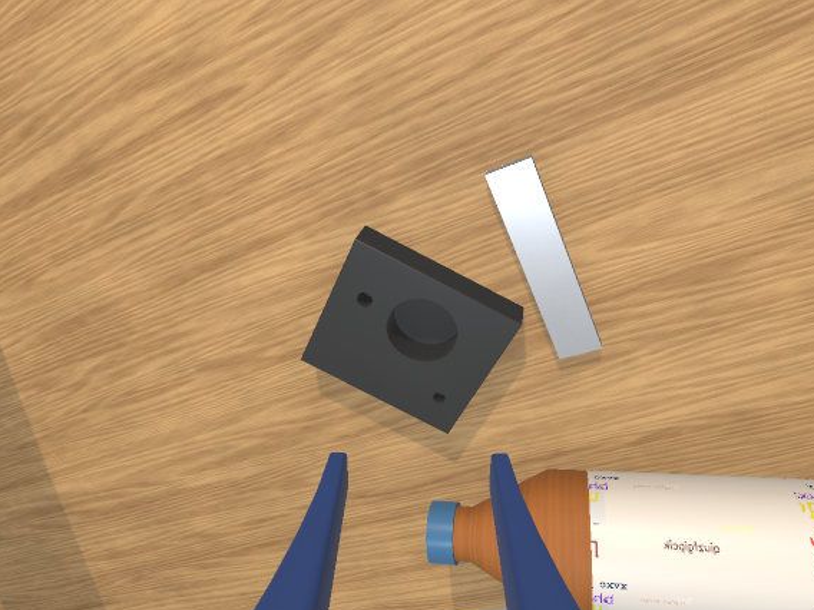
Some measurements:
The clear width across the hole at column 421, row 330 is 3 cm.
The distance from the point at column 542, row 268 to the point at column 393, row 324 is 8 cm.
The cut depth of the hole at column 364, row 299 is 1 cm.
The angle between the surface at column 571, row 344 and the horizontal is 0 degrees.
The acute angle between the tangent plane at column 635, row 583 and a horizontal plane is 21 degrees.
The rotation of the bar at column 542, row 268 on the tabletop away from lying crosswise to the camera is 65 degrees.
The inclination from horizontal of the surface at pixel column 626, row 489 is 85 degrees.
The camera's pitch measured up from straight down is 31 degrees.
